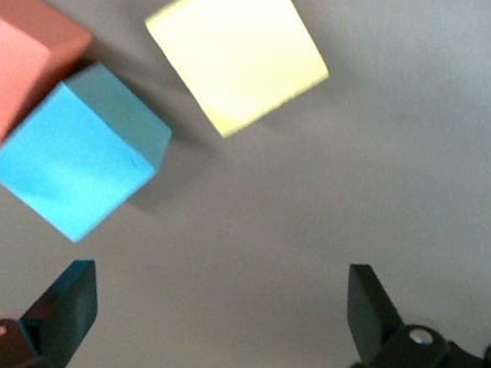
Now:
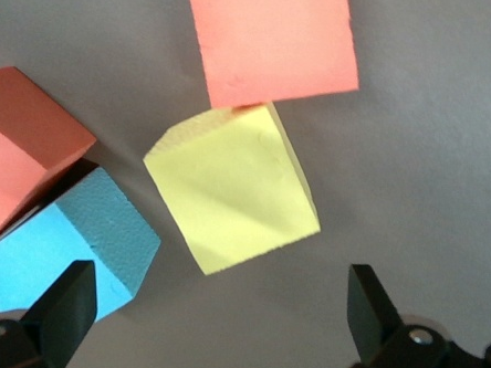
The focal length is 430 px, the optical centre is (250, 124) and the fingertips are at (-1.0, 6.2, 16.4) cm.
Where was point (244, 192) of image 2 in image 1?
[249, 44]
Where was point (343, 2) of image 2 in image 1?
out of view
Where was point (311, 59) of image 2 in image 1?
out of view
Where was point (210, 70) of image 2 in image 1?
out of view
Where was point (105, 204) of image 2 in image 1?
[113, 94]
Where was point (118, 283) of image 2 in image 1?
[139, 157]
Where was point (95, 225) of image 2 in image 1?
[108, 110]
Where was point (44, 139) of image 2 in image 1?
[41, 27]
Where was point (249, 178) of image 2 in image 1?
[252, 29]
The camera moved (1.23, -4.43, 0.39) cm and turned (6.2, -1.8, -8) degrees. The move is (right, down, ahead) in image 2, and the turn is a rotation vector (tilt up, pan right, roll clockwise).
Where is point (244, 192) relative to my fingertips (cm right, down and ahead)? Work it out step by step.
Match in image 1: (249, 44)
Lens distortion: small
Corrected for the turn = (249, 44) rotated by (-6.2, 1.8, 8) degrees = (270, 93)
Parallax in y = 93 - 192 = -99 px
Pixels from centre = 93 - 124 = -31 px
Depth = (focal length · move down - pixels from centre · move ahead) / parallax = (430 · (-4.43) - (-31) · 0.39) / (-99) = (-1904.9 - (-12.09)) / (-99) = -1892.81 / (-99) = 19.1 cm
Right of the camera = (x - centre x) · depth / focal length = (244 - 250) · 19.1 / 430 = -0.3 cm
Down from the camera = (y - centre y) · depth / focal length = (192 - 124) · 19.1 / 430 = 3.0 cm
From the fingertips = (right, down, depth) - fingertips = (-0.3, 3.0, 19.1) - (-1.0, 6.2, 16.4) = (0.7, -3.2, 2.7) cm
Between the fingers? no
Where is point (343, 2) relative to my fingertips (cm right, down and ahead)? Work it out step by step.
Match in image 1: out of view, so can't triangulate
Depth by eye ≈ 16.9 cm
Right of the camera = (x - centre x) · depth / focal length = (343 - 250) · 16.9 / 430 = 3.7 cm
Down from the camera = (y - centre y) · depth / focal length = (2 - 124) · 16.9 / 430 = -4.8 cm
From the fingertips = (right, down, depth) - fingertips = (3.7, -4.8, 16.9) - (-1.0, 6.2, 16.4) = (4.7, -11.0, 0.5) cm
Between the fingers? no
